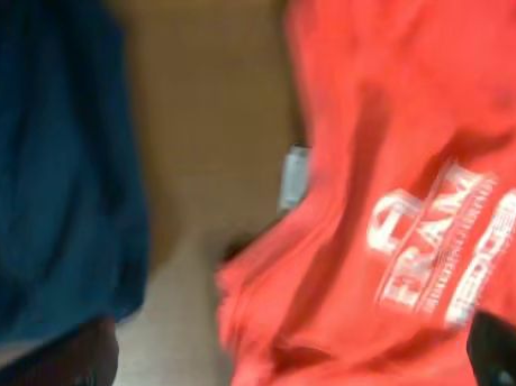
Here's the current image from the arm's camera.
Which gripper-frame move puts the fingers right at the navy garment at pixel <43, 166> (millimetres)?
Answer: 127 mm to the left, 8 mm up, 100 mm forward
